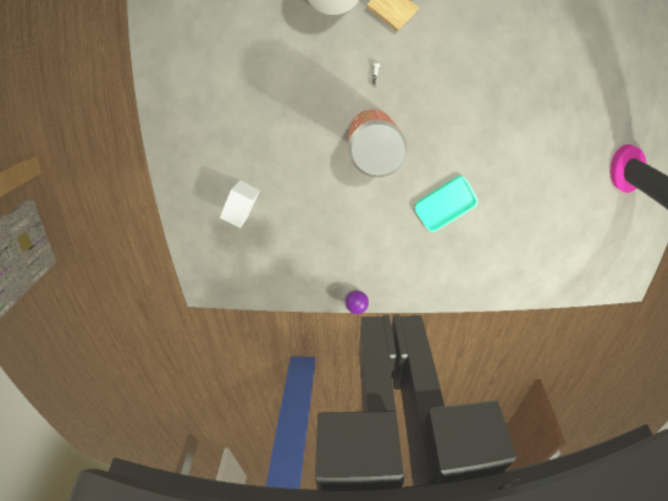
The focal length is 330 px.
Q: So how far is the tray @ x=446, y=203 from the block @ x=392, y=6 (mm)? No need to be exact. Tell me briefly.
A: Best guess: 303 millimeters.
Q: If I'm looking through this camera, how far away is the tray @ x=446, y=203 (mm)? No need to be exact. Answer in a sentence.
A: It's roughly 499 millimeters from the lens.
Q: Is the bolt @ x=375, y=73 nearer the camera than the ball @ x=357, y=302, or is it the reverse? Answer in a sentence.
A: The bolt is closest.
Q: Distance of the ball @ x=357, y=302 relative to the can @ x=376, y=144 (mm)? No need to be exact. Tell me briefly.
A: Roughly 298 millimeters.
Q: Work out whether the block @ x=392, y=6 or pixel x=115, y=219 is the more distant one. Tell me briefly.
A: pixel x=115, y=219
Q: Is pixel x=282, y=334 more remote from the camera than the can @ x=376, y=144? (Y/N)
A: Y
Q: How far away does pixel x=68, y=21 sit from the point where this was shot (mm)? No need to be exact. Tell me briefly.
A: Roughly 867 millimeters from the viewpoint.
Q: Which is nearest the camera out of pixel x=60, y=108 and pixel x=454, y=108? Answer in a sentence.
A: Pixel x=454, y=108 sits closer.
